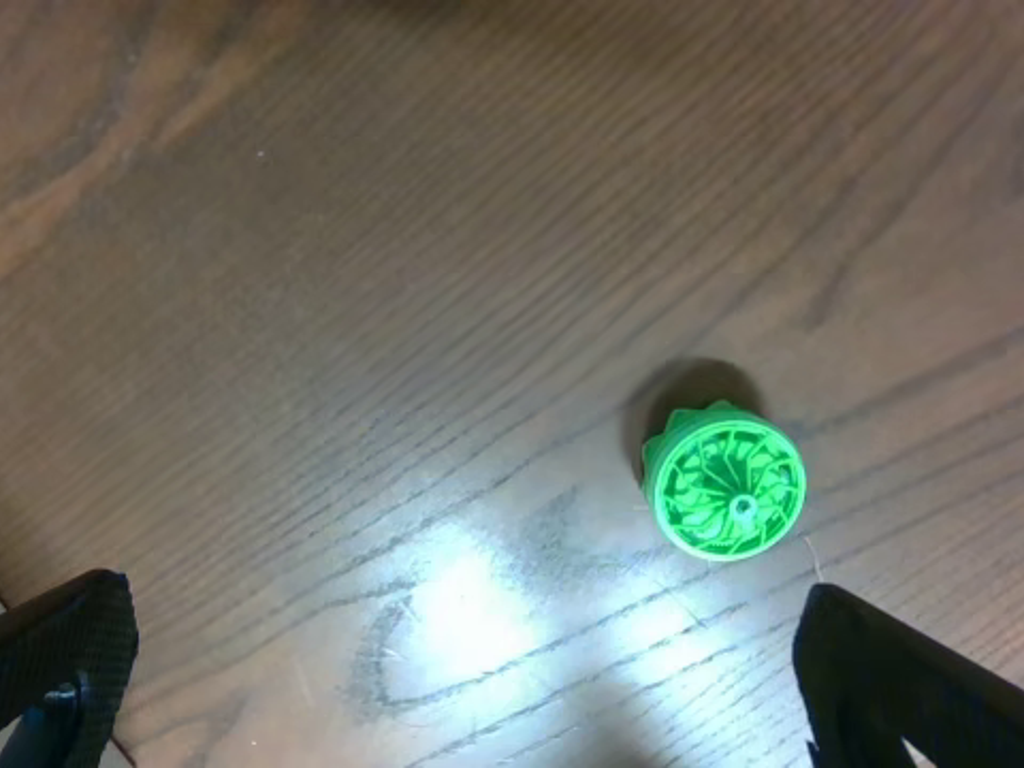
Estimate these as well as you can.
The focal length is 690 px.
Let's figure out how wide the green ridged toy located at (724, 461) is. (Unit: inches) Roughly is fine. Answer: 2
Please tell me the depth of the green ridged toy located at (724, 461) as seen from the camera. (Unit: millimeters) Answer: 228
